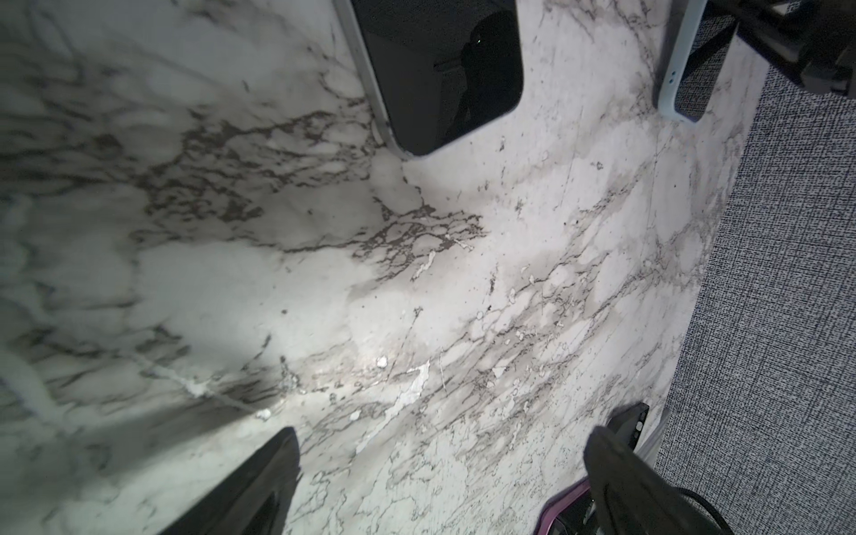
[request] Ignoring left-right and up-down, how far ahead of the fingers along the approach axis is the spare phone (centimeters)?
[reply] 6.3
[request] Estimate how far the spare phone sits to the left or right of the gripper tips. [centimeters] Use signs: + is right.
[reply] +0.2
